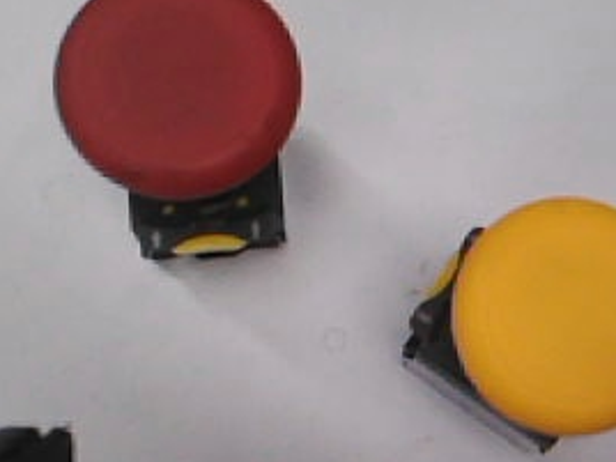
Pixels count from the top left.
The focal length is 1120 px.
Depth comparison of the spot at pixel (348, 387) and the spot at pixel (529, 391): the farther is the spot at pixel (348, 387).
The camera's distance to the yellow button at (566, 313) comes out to 18 centimeters.
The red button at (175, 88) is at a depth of 19 centimeters.
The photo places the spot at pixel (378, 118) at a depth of 26 centimeters.
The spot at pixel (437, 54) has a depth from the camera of 27 centimeters.
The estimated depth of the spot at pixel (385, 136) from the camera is 26 centimeters.
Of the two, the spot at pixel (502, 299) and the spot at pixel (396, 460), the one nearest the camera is the spot at pixel (502, 299).
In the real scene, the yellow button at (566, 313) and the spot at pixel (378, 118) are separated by 10 centimeters, point to point.
